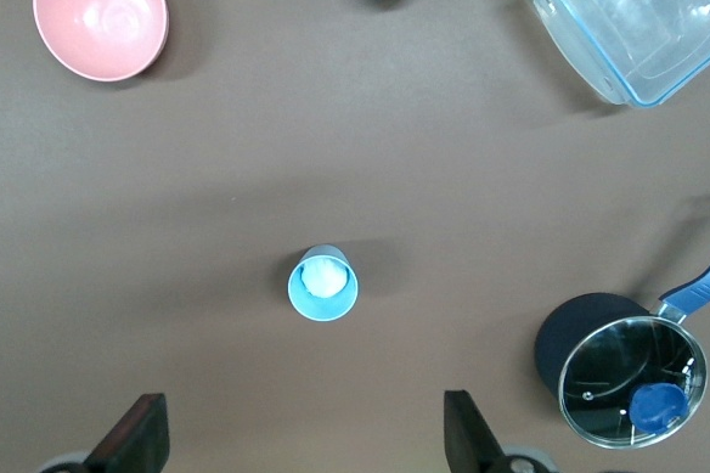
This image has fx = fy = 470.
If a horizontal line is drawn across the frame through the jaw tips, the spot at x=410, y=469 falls below it.
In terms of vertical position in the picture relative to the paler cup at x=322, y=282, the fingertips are further down.
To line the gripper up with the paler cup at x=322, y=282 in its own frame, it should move 0.2 in left and 2.2 in down.
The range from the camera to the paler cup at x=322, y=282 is 22.5 in.
